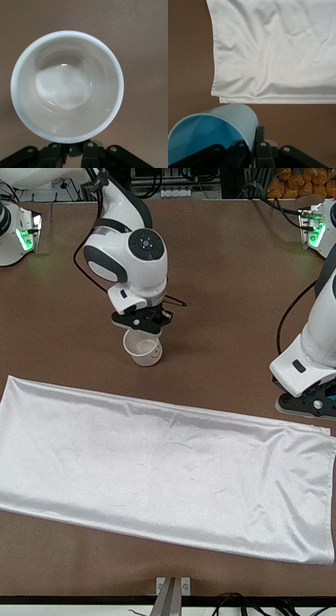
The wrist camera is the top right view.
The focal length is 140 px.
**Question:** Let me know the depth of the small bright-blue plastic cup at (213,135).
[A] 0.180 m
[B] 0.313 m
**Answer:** [A]

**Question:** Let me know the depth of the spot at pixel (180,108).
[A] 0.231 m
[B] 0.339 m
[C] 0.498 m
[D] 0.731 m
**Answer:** [C]

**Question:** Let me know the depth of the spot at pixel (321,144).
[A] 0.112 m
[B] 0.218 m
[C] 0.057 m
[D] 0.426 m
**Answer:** [D]

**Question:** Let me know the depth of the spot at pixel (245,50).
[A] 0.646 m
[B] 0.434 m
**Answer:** [B]

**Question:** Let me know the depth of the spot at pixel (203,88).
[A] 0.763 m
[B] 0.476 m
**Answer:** [B]

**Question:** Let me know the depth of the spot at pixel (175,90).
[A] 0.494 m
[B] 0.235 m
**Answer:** [A]

